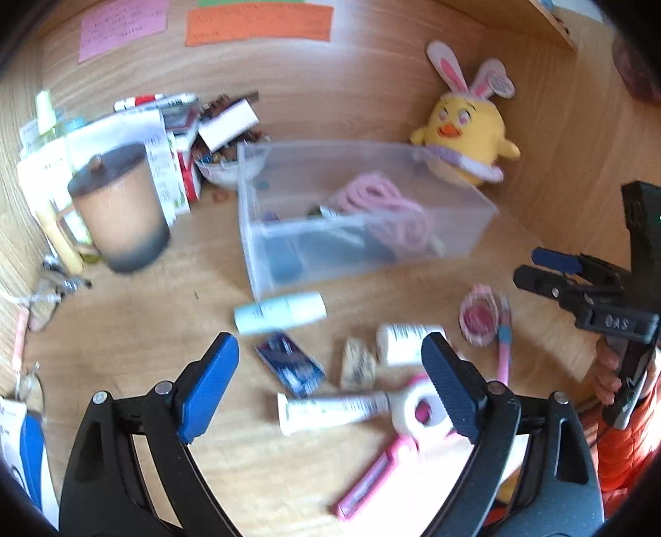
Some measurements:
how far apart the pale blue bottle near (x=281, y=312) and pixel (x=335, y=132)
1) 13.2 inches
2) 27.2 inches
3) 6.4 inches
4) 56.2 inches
1) 13.2 inches
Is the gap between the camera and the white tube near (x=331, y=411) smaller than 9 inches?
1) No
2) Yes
2) Yes
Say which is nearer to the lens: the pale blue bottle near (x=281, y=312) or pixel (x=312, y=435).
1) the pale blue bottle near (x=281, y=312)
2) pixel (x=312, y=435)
2) pixel (x=312, y=435)
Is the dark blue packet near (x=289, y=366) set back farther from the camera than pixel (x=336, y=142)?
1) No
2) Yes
1) No
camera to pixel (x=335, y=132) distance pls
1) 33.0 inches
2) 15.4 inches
2) 15.4 inches
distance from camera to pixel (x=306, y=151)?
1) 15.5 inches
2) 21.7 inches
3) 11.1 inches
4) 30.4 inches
3) 11.1 inches
